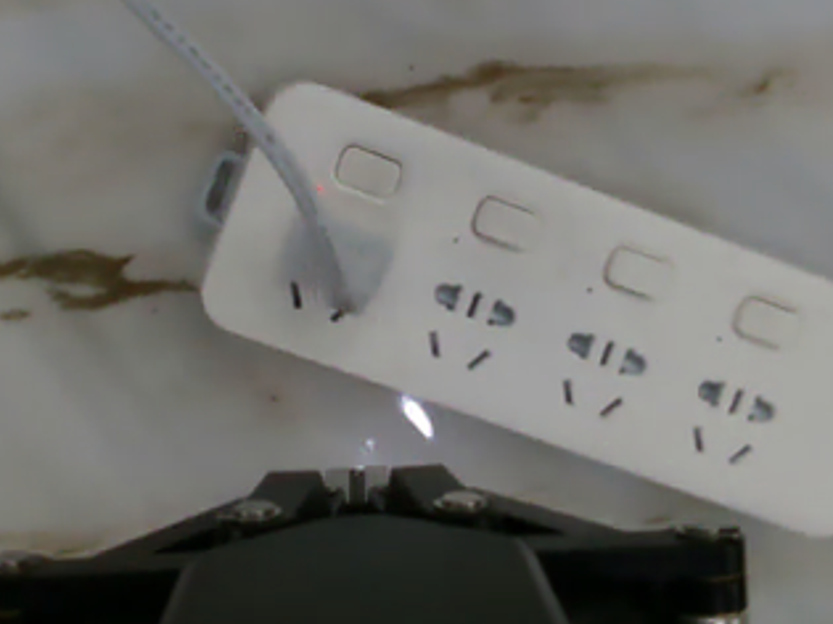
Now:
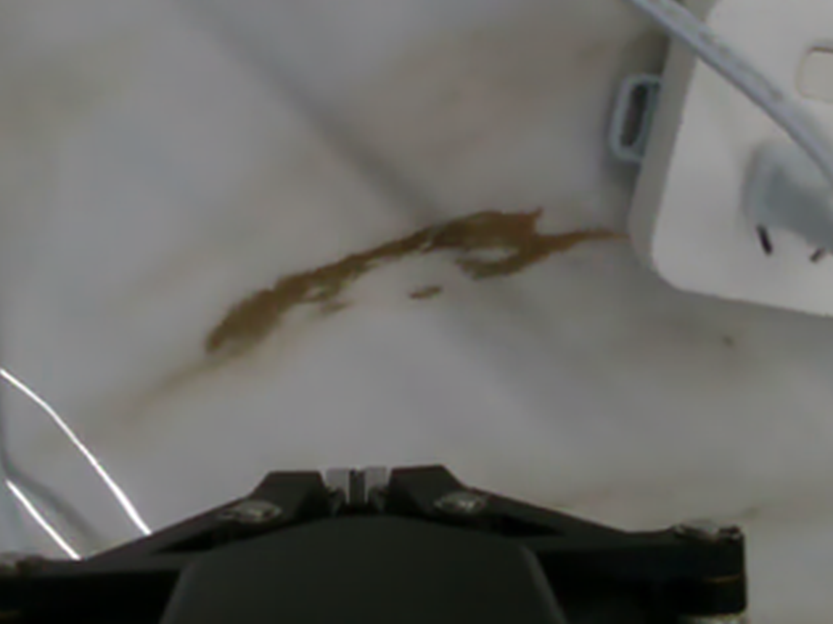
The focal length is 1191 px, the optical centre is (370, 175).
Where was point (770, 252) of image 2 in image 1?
[299, 307]
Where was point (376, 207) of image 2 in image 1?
out of view
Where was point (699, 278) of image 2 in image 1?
[238, 322]
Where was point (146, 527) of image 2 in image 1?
out of view
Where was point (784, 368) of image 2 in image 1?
[319, 433]
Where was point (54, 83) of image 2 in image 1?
out of view
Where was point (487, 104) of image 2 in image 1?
[97, 158]
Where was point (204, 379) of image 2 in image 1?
out of view
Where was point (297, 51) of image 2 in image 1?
out of view
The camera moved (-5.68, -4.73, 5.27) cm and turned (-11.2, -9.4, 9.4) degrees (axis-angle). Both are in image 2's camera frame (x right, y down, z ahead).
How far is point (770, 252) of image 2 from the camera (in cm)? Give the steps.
Same point in image 1: (299, 307)
Lens distortion: small
Corrected for the turn = (299, 307) rotated by (11.2, 9.4, -9.4) degrees = (498, 68)
Disparity in x = 498 - 770 = -272 px
Pixels from centre = 498 - 370 = 128 px
Depth = (focal length * move right - pixels from centre * move ahead) / disparity = (1191 * (-5.68) - 128 * 5.27) / (-272) = (-6764.88 - 674.56) / (-272) = -7439.44 / (-272) = 27.4 cm
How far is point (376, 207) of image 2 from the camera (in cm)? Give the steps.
Same point in image 1: out of view, so can't triangulate
Estimated depth ~ 30.3 cm
